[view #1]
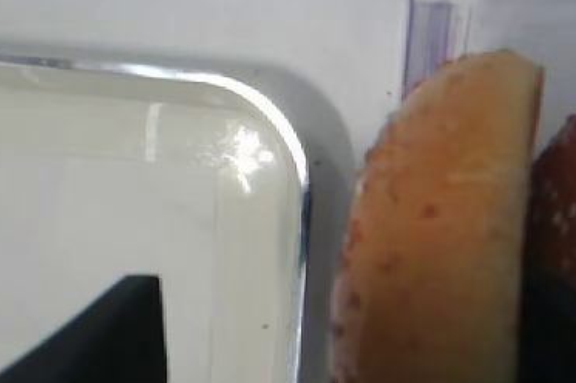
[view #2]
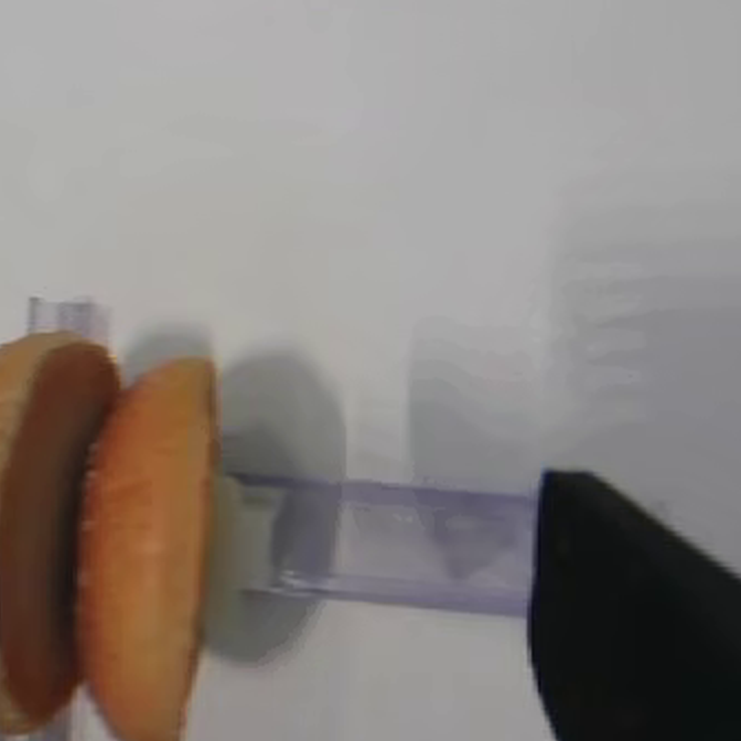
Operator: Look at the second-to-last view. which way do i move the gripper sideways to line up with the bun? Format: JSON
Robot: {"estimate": "right"}
